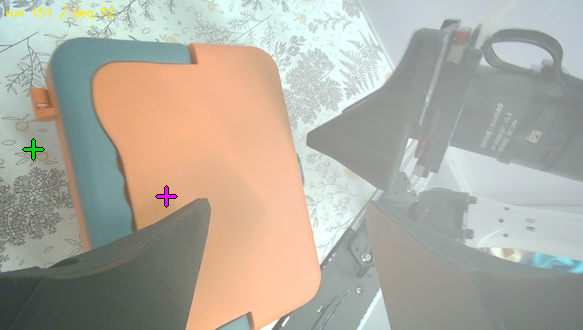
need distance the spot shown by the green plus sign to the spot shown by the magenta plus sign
Around 7.1in
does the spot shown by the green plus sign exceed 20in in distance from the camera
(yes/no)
No
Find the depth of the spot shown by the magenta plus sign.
Around 7.2in
